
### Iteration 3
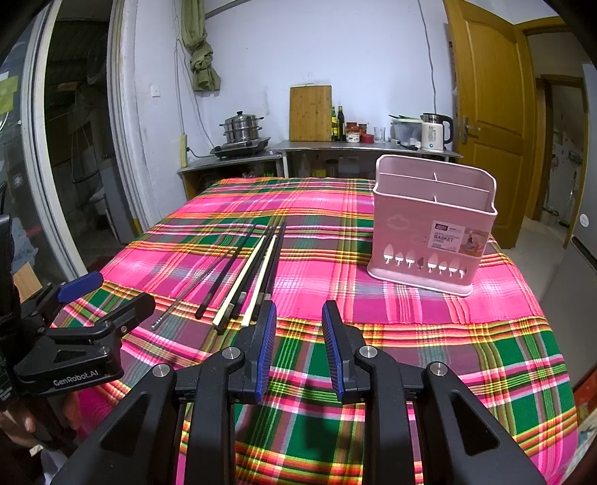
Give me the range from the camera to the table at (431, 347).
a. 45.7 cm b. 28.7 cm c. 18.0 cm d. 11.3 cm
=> c.
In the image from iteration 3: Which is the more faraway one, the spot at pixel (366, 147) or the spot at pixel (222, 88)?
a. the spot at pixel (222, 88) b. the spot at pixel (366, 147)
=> a.

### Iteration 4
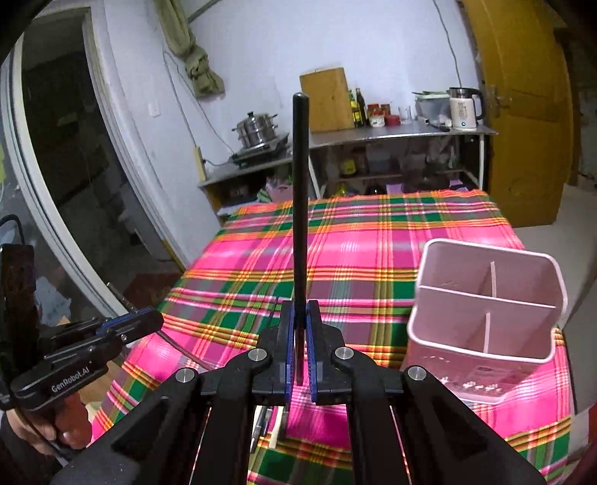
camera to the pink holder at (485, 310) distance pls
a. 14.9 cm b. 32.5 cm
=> a.
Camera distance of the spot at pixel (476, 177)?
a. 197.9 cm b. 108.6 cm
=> b.
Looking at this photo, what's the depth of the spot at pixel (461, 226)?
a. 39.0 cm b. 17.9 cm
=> a.
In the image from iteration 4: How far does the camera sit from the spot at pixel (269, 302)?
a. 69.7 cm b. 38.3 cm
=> b.
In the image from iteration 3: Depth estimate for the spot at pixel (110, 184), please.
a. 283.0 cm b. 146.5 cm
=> b.

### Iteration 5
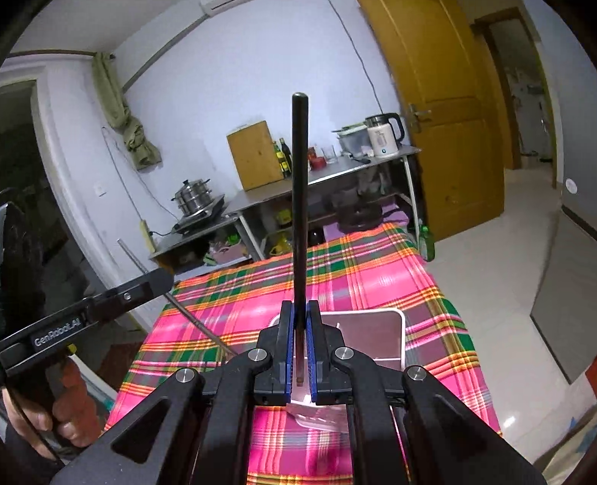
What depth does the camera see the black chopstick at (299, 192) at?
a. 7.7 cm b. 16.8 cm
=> a.
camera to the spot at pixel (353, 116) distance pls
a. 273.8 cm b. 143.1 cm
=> b.

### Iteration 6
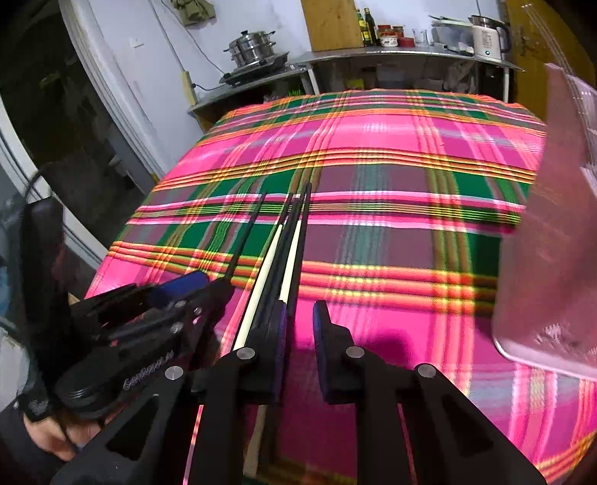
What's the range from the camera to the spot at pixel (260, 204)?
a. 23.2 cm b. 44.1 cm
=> a.
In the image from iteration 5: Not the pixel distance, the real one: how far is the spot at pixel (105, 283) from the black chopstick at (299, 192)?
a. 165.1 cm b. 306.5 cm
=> a.

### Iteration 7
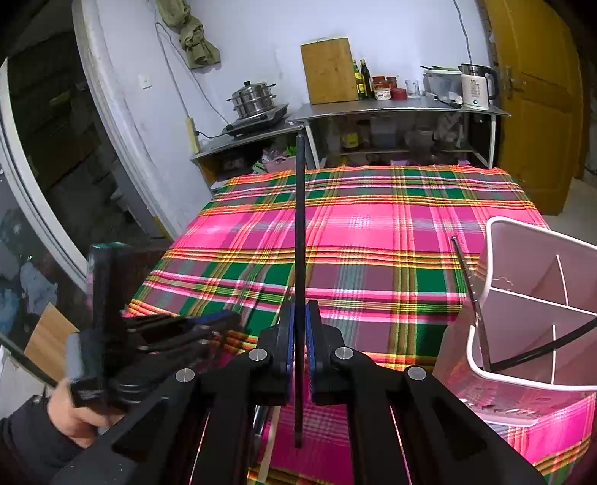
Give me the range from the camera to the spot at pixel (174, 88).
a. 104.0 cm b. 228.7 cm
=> a.

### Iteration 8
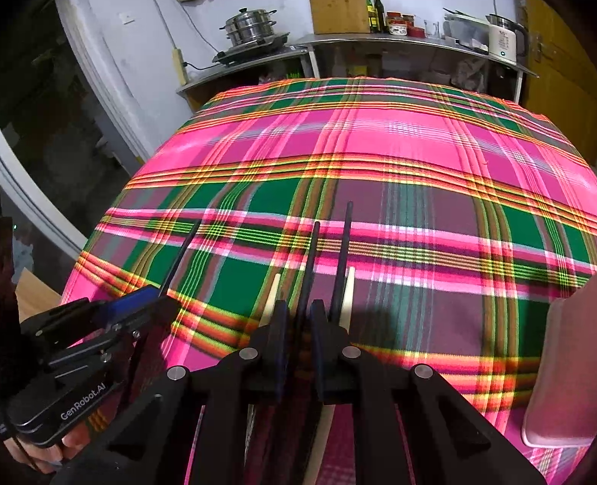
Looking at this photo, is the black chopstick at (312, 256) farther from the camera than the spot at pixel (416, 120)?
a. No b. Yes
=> a.
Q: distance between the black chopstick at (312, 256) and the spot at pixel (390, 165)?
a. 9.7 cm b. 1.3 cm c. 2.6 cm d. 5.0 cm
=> a.
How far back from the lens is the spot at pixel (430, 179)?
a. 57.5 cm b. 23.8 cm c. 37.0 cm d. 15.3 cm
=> d.
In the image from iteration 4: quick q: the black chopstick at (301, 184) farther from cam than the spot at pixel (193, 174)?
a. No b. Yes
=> a.
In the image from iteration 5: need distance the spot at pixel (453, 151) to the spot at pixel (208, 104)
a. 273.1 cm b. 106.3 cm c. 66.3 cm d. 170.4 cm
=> d.
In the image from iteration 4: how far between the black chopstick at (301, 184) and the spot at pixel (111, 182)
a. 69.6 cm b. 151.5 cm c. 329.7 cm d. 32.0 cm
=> c.
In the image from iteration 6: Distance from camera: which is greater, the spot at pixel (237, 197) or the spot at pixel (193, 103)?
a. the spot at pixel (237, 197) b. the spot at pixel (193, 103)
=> b.
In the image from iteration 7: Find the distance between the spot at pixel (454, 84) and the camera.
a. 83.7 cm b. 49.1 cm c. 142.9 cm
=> a.
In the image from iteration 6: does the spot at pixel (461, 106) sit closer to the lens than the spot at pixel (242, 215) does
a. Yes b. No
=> b.
